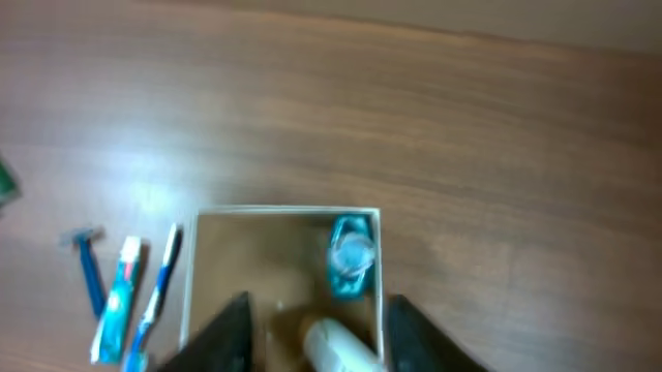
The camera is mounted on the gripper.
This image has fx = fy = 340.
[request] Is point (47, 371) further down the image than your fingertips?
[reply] Yes
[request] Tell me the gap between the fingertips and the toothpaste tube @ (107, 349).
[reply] Approximately 430 millimetres
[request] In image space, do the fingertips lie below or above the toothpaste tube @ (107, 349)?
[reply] Above
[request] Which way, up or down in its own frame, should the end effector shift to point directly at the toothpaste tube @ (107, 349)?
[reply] Down
